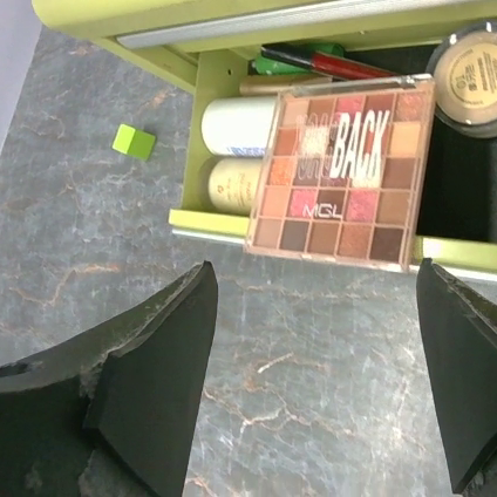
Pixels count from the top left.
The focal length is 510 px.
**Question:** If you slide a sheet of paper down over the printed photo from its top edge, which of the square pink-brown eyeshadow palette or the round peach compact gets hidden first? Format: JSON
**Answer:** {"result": "the round peach compact"}

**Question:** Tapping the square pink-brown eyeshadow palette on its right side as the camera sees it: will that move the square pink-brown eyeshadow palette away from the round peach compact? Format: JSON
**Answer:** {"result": "yes"}

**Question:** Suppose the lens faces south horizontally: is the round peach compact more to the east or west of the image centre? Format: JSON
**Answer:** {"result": "west"}

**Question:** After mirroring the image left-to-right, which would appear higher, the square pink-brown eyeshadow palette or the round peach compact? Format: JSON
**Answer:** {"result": "the round peach compact"}

